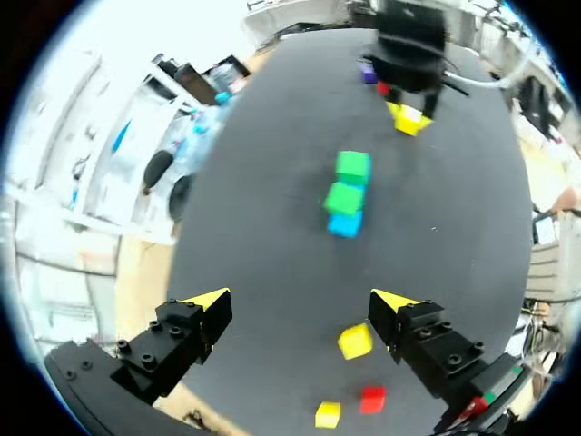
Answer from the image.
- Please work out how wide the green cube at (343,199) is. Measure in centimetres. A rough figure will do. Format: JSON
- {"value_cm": 4}
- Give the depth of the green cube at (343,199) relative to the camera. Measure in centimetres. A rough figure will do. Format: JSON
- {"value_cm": 20}
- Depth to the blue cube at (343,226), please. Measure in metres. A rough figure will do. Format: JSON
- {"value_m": 0.22}
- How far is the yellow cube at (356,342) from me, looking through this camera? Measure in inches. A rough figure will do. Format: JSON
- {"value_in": 7}
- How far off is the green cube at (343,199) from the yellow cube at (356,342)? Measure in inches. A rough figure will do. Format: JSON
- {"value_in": 7}
